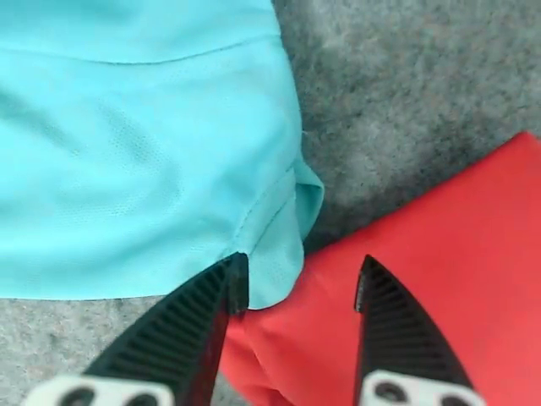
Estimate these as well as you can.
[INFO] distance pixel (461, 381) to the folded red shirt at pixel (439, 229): 8 cm
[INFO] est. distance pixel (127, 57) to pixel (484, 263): 15 cm
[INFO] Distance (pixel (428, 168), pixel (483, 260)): 5 cm
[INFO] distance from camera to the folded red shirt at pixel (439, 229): 15 cm
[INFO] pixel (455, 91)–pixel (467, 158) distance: 3 cm
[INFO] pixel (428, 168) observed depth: 17 cm
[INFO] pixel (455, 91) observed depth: 16 cm
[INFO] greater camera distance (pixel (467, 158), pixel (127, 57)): pixel (467, 158)
